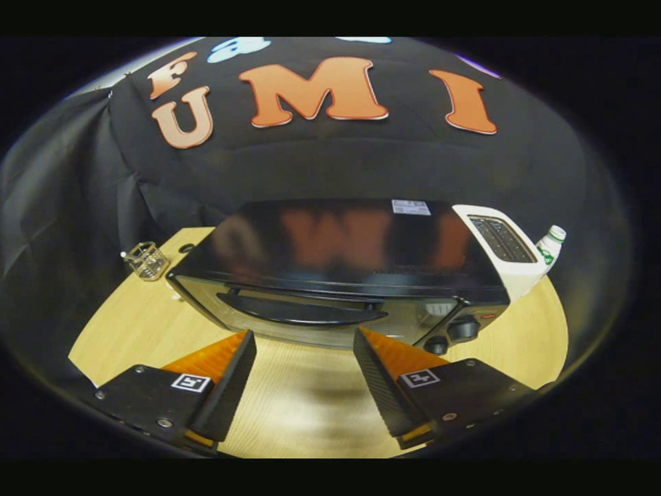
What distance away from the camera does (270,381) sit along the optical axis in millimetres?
276

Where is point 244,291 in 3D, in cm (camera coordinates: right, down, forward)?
(-8.5, 5.0, 20.9)

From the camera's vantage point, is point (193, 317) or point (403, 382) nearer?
point (403, 382)

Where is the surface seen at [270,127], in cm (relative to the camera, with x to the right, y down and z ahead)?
(-16.5, -41.3, 56.5)

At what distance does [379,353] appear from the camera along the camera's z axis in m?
0.107

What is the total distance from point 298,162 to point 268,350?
1.890 ft

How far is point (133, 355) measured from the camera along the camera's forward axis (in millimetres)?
301

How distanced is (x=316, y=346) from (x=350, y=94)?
0.667 meters

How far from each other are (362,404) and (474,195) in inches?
26.15

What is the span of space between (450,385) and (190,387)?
0.339ft

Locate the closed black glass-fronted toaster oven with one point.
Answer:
(337, 275)

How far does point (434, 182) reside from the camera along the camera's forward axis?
0.582 metres

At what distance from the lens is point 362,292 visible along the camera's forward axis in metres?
0.188

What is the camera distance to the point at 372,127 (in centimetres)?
53.1

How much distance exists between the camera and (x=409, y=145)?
0.546m

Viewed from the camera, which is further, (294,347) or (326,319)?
(294,347)

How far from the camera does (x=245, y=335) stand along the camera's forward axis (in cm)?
12.7

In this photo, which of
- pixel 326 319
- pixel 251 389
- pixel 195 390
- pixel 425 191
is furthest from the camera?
pixel 425 191
